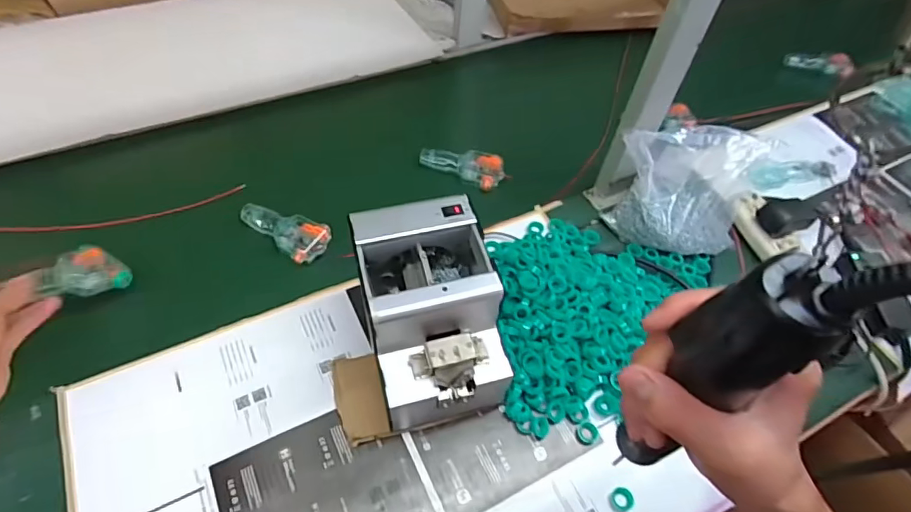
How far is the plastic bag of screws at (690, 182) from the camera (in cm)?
66.6
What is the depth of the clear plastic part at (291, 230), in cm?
67.0
